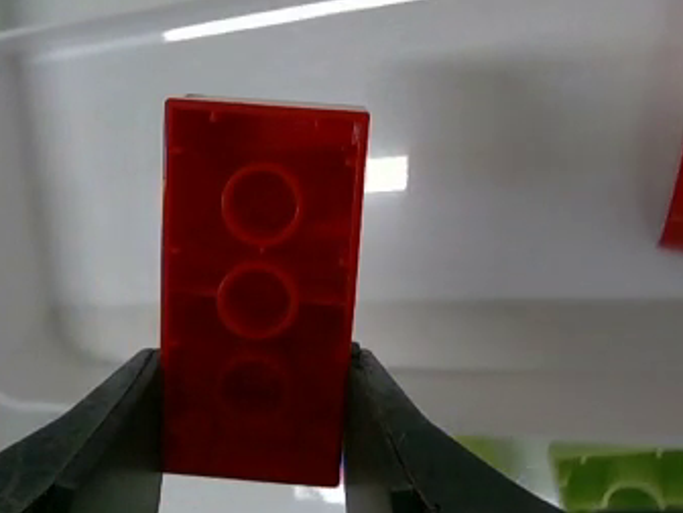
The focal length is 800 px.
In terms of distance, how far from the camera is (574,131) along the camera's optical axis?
0.626 ft

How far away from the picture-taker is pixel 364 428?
111mm

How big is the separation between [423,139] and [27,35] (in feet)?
0.380

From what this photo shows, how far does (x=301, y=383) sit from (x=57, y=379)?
136 mm

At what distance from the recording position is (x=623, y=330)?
196 mm

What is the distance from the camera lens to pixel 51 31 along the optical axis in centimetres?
22.5

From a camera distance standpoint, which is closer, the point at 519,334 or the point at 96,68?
the point at 519,334

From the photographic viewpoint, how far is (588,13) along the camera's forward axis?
18.5cm

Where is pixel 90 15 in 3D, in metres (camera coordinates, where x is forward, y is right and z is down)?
(0.229, -0.074, -0.071)

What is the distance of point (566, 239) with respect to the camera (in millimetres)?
196

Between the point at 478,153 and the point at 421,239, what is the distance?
2.6cm

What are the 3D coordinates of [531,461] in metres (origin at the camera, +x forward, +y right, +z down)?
(0.205, 0.048, 0.052)

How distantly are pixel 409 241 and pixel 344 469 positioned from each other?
0.286 feet

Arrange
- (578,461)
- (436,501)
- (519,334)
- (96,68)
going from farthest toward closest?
(96,68)
(519,334)
(578,461)
(436,501)

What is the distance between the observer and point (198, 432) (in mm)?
134

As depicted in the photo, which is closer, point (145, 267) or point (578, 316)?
point (578, 316)

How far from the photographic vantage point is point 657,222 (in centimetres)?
18.8
